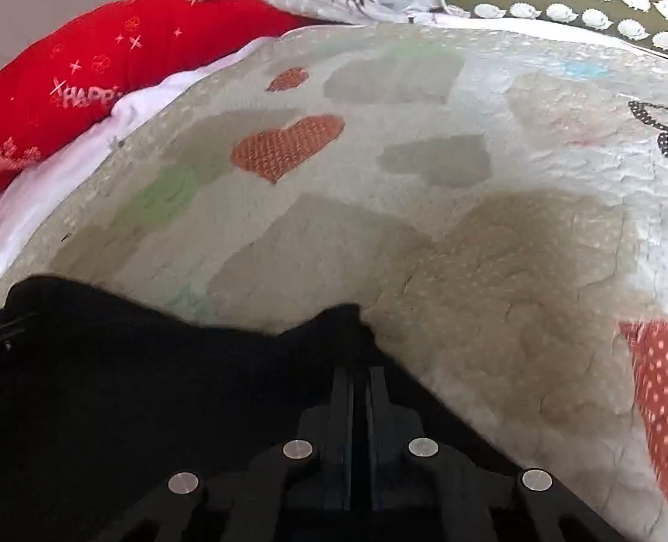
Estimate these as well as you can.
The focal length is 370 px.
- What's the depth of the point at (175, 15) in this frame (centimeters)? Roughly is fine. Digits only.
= 51
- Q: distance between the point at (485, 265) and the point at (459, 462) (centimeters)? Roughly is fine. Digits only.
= 10
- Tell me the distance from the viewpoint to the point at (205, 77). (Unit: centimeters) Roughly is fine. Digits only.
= 46
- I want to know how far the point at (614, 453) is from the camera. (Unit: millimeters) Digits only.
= 85
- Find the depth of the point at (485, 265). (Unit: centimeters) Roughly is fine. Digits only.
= 15
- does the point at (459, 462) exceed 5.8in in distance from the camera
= no
